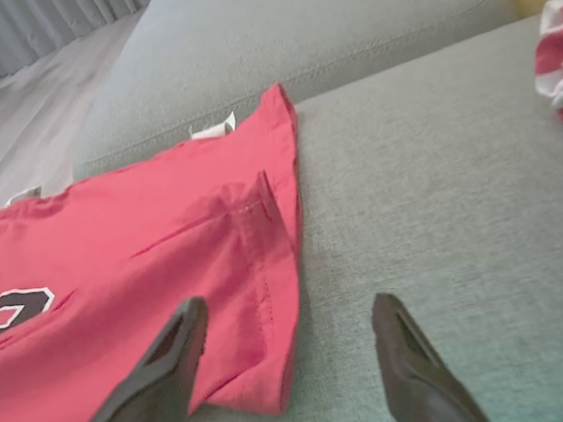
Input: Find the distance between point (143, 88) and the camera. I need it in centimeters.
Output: 53.4 centimeters.
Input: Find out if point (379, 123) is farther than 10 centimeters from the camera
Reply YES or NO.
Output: YES.
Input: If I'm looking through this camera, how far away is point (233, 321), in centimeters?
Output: 14.4 centimeters.
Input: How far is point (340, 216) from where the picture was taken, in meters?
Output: 0.188 meters.
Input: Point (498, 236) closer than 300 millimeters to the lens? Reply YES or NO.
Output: YES.
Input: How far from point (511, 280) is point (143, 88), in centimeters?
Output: 49.9 centimeters.
